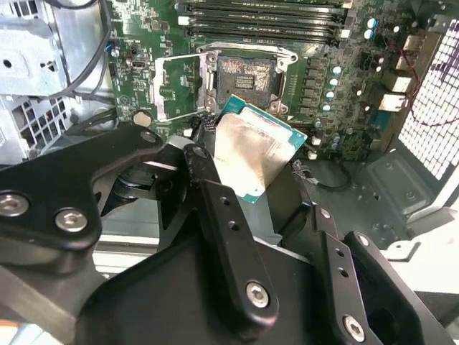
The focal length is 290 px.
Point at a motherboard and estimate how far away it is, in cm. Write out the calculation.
Pixel: (320, 65)
Endpoints: (112, 80), (414, 80)
Size in pixels = 414 - 112 = 302 px
True size ≈ 30.4 cm
Distance = focal length * true size / size in pixels = 290 * 30.4 / 302 = 29.2 cm
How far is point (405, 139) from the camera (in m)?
0.284
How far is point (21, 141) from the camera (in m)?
0.261
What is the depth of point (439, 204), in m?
0.223
